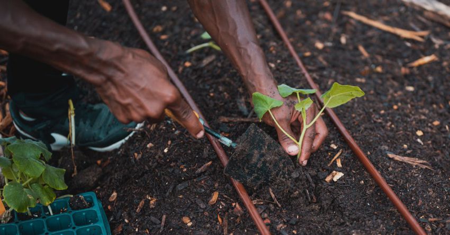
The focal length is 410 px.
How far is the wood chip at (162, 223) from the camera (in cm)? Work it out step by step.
Endpoints: (164, 214), (160, 232)
Physical span ≈ 9.0 cm
Span in the image = √((164 - 160)² + (232 - 214)²) = 18 px
Distance = focal length × physical span / span in the image = 410 × 9.0 / 18 = 205.0 cm
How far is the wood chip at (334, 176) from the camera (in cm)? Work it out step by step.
Endpoints: (327, 182), (340, 171)
Physical span ≈ 8.5 cm
Span in the image = √((340 - 327)² + (182 - 171)²) = 17 px
Distance = focal length × physical span / span in the image = 410 × 8.5 / 17 = 205.0 cm
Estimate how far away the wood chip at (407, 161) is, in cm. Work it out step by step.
Endpoints: (386, 154), (431, 166)
Physical span ≈ 24.6 cm
Span in the image = √((431 - 386)² + (166 - 154)²) = 47 px
Distance = focal length × physical span / span in the image = 410 × 24.6 / 47 = 214.6 cm
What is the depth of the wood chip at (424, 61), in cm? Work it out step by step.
Endpoints: (407, 65), (437, 56)
Physical span ≈ 22.4 cm
Span in the image = √((437 - 407)² + (65 - 56)²) = 31 px
Distance = focal length × physical span / span in the image = 410 × 22.4 / 31 = 296.3 cm
